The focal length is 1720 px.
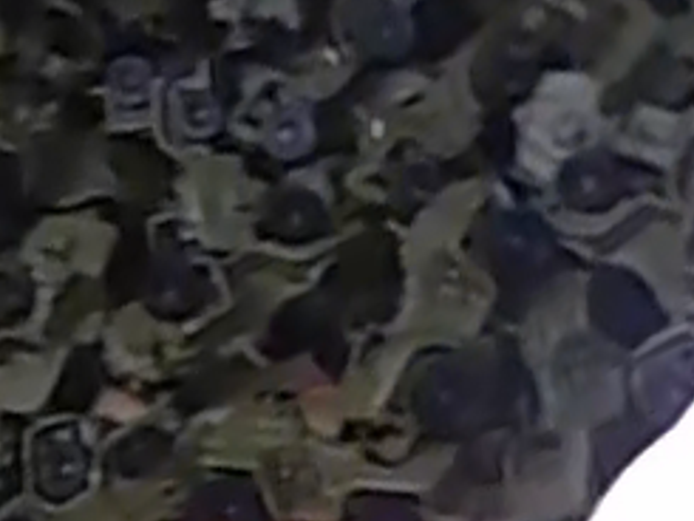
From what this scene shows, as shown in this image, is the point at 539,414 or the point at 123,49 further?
the point at 123,49

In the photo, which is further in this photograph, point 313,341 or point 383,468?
point 313,341

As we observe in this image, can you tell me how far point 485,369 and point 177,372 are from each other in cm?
23.5

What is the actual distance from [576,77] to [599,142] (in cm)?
7.0

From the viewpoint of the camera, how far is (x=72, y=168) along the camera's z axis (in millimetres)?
1401

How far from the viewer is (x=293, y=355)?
1.278 metres

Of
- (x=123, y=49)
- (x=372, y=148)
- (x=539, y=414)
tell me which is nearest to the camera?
(x=539, y=414)

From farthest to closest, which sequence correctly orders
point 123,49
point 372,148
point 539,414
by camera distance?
point 123,49
point 372,148
point 539,414

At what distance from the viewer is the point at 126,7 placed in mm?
1343

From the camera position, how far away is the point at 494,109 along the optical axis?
1254 mm

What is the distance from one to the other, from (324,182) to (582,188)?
22.0cm

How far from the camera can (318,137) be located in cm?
127.8

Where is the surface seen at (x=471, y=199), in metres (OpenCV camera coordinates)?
(0.079, -0.039, 1.104)

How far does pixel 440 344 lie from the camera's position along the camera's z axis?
1.106m

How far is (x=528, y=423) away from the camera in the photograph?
113.2 cm

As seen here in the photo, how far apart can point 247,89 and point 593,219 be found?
0.305 m

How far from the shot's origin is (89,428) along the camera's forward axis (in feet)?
3.998

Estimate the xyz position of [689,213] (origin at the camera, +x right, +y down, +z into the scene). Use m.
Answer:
(0.215, -0.030, 1.104)

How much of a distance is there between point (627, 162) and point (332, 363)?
0.274 metres

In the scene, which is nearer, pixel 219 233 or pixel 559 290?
pixel 559 290

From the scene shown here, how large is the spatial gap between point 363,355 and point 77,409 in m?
0.256

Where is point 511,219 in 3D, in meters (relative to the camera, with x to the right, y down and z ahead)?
(0.104, -0.026, 1.105)

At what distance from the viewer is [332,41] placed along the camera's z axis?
1.280 m
